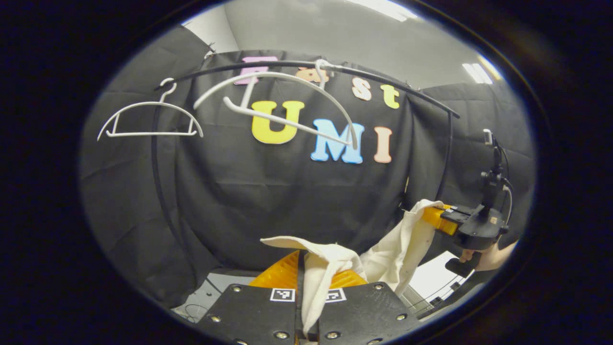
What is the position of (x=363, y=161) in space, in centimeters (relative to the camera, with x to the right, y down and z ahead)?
(37.6, -10.4, 93.2)

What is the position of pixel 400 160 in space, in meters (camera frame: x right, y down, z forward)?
(0.665, -0.117, 0.923)

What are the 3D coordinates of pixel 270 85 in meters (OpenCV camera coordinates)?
(-0.232, -0.675, 0.830)

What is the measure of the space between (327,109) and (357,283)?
93.7 centimetres

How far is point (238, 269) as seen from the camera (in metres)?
1.007

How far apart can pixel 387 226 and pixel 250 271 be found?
49.68 inches

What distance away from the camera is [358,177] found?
3.122 ft

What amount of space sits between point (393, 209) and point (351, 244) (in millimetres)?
460

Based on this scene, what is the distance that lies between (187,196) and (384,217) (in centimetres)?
149.0

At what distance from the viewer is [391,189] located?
96.2 cm

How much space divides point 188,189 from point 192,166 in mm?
191

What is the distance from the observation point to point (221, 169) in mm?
839

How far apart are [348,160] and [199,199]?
102.5cm

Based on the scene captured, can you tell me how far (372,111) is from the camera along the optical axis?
85.3 centimetres

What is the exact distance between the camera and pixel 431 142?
887 millimetres

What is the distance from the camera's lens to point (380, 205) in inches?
39.24

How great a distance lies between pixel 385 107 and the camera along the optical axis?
2.816 ft

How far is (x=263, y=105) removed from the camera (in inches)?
34.20
